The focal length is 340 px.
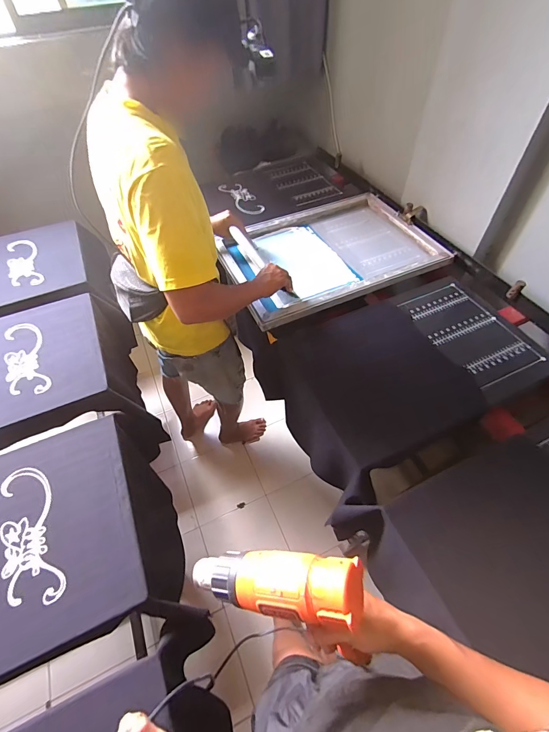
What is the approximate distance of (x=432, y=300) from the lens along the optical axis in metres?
1.031

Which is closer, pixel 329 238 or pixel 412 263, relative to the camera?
pixel 412 263

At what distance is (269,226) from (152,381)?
119.4 cm

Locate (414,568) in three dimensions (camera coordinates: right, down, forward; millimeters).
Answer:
(253, 365, 622)

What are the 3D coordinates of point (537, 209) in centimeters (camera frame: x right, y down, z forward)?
(77.1, -45.6, 100.8)

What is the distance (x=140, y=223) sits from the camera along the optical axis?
2.136 feet

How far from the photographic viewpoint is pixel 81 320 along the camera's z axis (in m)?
1.043

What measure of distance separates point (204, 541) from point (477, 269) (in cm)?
148.8

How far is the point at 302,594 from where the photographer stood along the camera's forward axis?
1.191 ft

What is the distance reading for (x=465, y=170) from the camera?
41.26 inches

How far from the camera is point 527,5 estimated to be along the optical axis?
77.5 centimetres

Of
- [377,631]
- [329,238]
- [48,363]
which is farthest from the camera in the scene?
[329,238]

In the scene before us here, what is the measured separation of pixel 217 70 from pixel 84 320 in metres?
1.300

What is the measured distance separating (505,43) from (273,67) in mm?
1162

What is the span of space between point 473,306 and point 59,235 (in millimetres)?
1496

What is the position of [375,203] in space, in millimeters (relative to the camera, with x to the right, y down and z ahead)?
(398, -637, 1351)

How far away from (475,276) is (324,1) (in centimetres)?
138.1

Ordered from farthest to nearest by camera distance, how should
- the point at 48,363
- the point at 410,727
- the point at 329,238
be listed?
the point at 329,238
the point at 48,363
the point at 410,727

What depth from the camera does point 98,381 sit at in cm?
89.5

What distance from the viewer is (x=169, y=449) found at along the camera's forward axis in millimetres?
1742

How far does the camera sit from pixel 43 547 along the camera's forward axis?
0.656 m

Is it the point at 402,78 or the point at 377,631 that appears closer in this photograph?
the point at 377,631

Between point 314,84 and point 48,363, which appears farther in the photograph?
point 314,84
